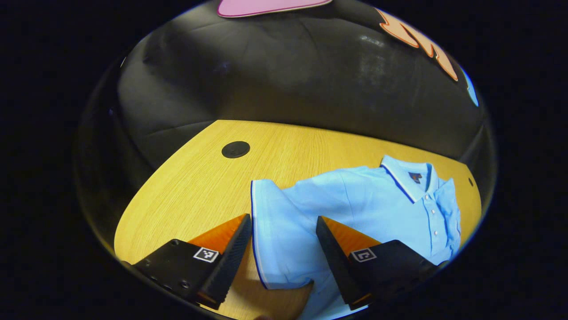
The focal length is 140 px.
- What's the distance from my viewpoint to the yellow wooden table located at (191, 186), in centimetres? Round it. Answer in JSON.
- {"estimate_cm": 16}
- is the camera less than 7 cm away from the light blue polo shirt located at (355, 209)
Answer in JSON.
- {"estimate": false}
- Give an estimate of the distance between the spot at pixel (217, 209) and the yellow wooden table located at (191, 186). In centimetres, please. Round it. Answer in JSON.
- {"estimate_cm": 6}
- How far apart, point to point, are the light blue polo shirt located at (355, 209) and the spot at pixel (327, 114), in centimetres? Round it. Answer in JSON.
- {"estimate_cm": 22}
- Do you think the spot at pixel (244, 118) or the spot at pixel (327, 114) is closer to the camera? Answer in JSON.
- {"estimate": "spot at pixel (327, 114)"}
